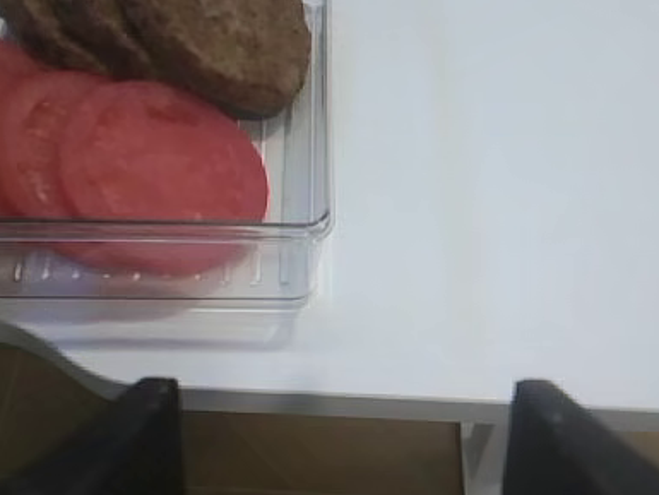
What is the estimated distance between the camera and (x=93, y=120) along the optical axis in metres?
0.308

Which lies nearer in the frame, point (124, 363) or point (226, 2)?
point (124, 363)

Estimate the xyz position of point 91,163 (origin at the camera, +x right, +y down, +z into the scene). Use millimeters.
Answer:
(-84, -29, 298)

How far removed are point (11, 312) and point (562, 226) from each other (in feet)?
0.704

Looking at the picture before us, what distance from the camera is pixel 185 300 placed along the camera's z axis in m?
0.312

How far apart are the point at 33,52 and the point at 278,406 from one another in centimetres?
16.5

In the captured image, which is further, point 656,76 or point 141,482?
point 656,76

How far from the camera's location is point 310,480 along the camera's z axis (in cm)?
110.8

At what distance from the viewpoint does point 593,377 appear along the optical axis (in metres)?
0.298

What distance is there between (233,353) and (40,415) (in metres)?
0.942

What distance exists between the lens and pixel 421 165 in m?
0.356

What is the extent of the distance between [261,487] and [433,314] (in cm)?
85.4

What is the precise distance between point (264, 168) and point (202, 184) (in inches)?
1.17

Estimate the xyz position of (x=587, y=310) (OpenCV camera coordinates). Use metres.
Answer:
(0.098, 0.024, 0.314)

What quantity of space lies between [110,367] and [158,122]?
0.095 meters

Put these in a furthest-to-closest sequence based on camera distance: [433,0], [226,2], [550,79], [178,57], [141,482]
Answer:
[433,0]
[550,79]
[226,2]
[178,57]
[141,482]

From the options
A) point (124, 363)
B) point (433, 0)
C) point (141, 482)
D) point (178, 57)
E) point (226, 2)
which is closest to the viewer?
point (141, 482)

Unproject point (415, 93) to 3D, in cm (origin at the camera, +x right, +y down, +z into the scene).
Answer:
(3.9, -7.0, 38.2)

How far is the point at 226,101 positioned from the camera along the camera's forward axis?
1.115 feet

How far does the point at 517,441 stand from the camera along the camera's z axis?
11.4 cm

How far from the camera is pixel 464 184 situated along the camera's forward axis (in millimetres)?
350

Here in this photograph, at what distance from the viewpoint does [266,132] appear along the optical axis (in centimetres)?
36.1

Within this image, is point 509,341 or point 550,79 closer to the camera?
point 509,341
